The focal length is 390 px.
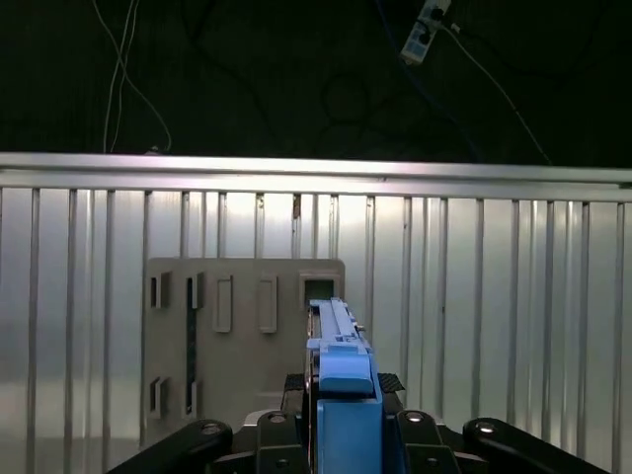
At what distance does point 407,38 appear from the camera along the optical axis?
1.251 m

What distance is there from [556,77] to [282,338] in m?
1.361

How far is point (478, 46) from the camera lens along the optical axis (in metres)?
1.262

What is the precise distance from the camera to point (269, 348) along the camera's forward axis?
40.9 cm

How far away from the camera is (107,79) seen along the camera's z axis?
1241 millimetres

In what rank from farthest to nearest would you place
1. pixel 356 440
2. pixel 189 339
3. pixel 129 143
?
pixel 129 143 > pixel 189 339 > pixel 356 440

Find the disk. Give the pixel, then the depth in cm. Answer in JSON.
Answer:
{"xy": [340, 365], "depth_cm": 12.8}

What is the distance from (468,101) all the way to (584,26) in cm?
46.6

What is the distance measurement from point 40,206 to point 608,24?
1.680 metres

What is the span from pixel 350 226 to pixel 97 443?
1.165 feet

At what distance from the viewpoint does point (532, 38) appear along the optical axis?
1.270m

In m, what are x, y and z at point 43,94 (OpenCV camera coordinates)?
(-0.862, -0.470, 1.238)

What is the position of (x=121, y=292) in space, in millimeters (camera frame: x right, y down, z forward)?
(-204, 55, 415)

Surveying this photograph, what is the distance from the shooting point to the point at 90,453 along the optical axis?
41.2 cm

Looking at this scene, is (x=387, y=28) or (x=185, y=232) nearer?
(x=185, y=232)

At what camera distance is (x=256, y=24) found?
124.1 centimetres

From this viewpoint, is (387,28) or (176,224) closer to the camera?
(176,224)

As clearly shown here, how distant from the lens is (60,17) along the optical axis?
124.0 cm
